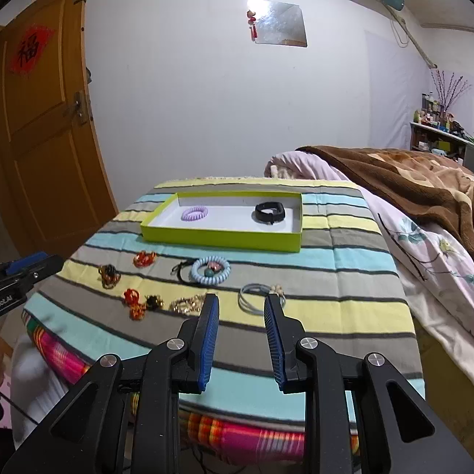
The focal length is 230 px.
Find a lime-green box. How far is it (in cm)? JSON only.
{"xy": [219, 237], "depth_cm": 34.2}
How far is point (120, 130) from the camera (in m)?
1.15
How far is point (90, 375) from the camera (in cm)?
5.4
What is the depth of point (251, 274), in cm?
29.9
